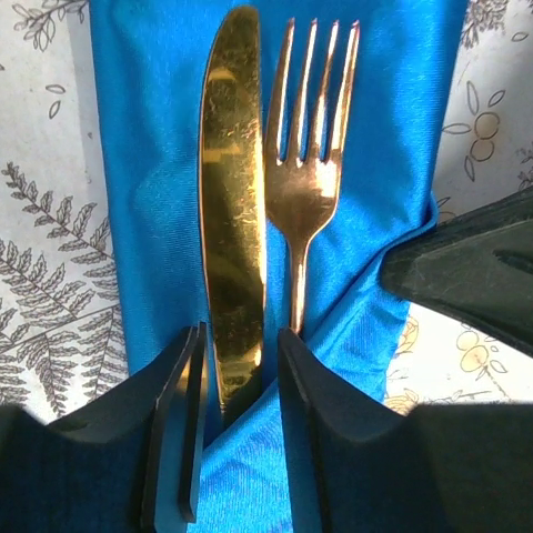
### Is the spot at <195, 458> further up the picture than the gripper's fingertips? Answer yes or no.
no

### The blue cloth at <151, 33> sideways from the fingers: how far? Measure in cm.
left: 2.2 centimetres

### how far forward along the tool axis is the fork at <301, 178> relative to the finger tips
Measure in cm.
3.0 centimetres

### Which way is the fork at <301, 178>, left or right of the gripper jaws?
right

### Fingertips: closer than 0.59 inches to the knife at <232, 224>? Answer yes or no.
no

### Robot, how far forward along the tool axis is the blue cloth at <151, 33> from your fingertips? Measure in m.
0.042 metres

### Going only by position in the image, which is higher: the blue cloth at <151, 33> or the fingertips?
the blue cloth at <151, 33>

